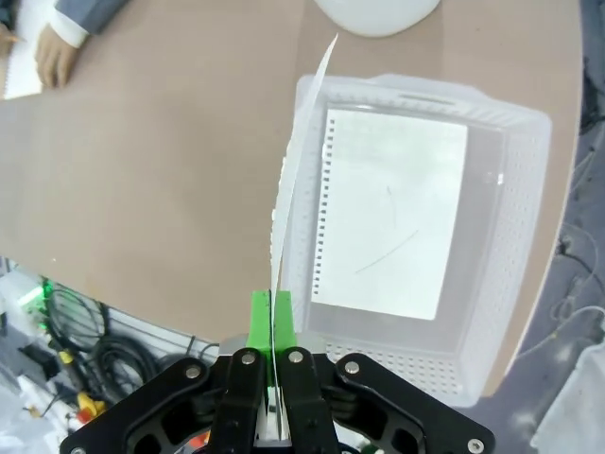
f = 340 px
what's the real distance the surface at (543, 405) to the surface at (453, 62)
Roughly is fine.
about 67 inches
Please report the distance between the lens and the surface at (134, 206). Roughly is fine.
about 16 inches
which is nearer, the surface at (543, 405) or the surface at (385, 431)
the surface at (385, 431)
